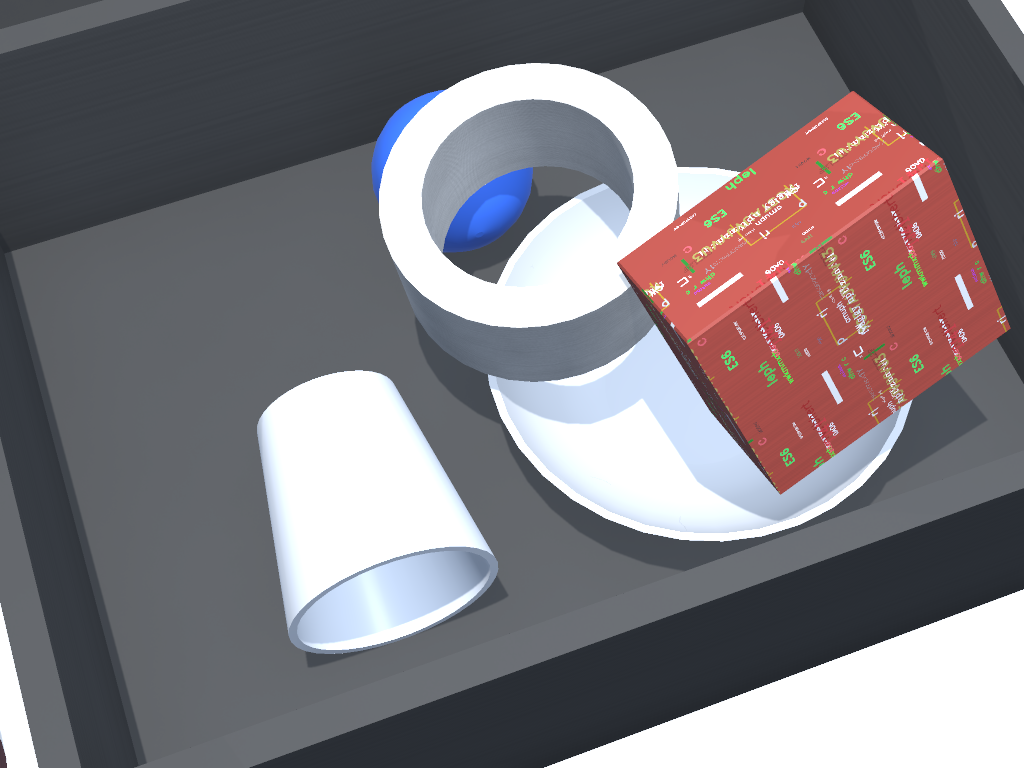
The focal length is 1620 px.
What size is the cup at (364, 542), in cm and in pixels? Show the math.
Actual size ~ 10.4 cm
Edges: (289, 391), (411, 635)
Size in the image = sqrt((411 - 289)**2 + (635 - 391)**2) = 273 px
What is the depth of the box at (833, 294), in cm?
57.0
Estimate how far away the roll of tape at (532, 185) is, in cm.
59.3
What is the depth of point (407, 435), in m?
0.58
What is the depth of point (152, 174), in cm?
68.7
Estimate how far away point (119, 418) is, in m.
0.66
